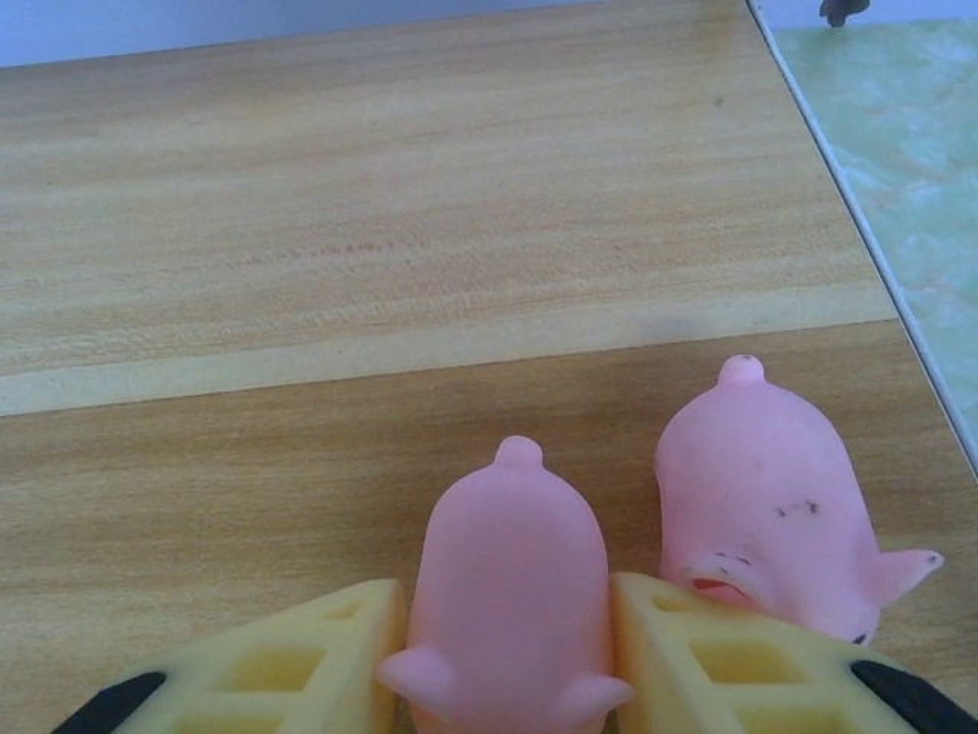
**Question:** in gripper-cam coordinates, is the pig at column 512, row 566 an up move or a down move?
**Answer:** Up from the camera's view.

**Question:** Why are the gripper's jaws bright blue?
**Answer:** The gripper's jaws aren't blue; they are yellow with dark parts toward the outside.

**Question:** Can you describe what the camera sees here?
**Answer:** Two pink, rounded rubbery toys with small flippers or ears lie on a wood-grain surface. One is between the yellow jaws of a gripper, and the other lies to its right with its face partly visible. A pale green marbled surface shows beyond the edge at the right.

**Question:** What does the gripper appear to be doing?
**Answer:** Grasping a pink toy

